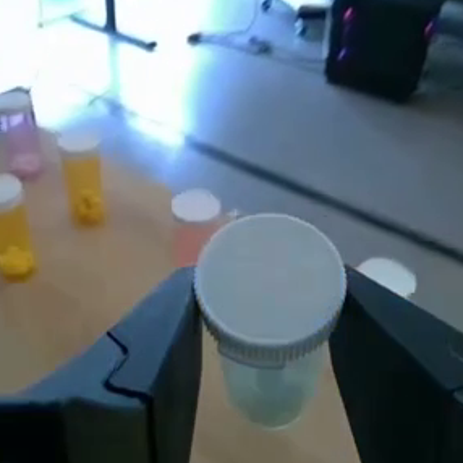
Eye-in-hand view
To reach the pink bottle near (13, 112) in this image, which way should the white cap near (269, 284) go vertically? up
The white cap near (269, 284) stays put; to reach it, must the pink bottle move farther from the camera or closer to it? closer
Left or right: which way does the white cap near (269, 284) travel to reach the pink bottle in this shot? left
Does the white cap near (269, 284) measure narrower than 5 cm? yes
